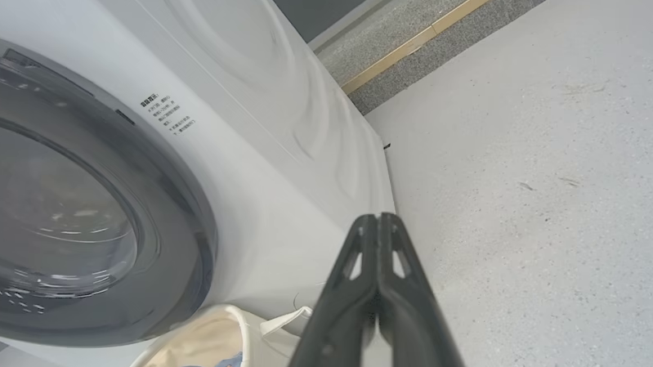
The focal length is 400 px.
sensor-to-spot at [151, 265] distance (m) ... 0.578
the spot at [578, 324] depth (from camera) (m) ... 0.476
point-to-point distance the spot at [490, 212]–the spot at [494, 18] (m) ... 0.610
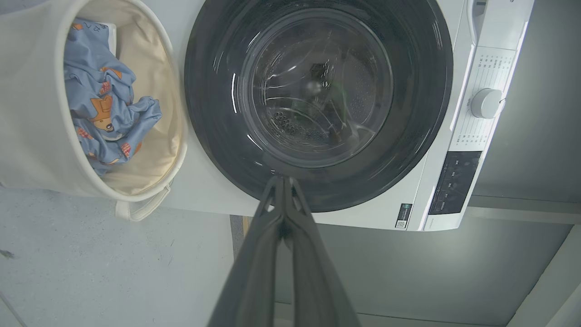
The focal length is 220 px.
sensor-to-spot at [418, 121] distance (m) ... 0.411
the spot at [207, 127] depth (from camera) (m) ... 0.469
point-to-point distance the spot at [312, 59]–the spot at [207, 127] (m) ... 0.263
